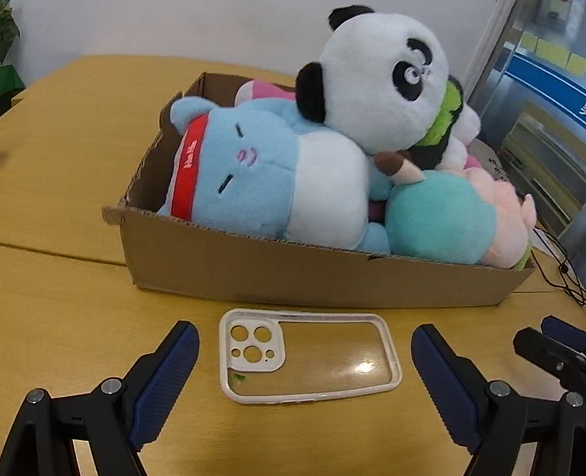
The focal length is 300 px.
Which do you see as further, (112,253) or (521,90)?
(521,90)

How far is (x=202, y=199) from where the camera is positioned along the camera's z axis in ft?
0.649

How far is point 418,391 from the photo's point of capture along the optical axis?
0.733 ft

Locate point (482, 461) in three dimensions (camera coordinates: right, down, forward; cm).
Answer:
(4.2, 5.1, 4.2)

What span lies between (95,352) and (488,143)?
3.861ft

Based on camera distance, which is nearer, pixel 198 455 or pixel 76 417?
pixel 76 417

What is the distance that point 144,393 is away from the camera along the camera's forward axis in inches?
2.71

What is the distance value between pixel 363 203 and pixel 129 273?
207mm

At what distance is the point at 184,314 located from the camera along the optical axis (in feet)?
0.726

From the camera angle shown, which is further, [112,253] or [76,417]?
[112,253]

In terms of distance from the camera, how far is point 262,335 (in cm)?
22.7

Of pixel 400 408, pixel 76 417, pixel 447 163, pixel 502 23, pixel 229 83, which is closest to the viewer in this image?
pixel 76 417

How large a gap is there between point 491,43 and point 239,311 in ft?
3.775

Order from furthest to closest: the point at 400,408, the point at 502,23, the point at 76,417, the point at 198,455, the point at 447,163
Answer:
the point at 502,23, the point at 447,163, the point at 400,408, the point at 198,455, the point at 76,417

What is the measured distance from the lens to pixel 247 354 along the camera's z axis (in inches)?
8.35

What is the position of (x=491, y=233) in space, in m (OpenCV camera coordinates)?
(0.185, -0.005, 0.234)

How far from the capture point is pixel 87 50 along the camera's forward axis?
611 mm

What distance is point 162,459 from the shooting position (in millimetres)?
140

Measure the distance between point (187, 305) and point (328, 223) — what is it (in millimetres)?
130

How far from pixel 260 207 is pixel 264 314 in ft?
0.298

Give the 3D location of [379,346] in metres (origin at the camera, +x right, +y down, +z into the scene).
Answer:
(0.077, 0.097, 0.245)

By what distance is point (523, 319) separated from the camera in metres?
0.335

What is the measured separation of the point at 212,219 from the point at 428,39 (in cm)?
24.1
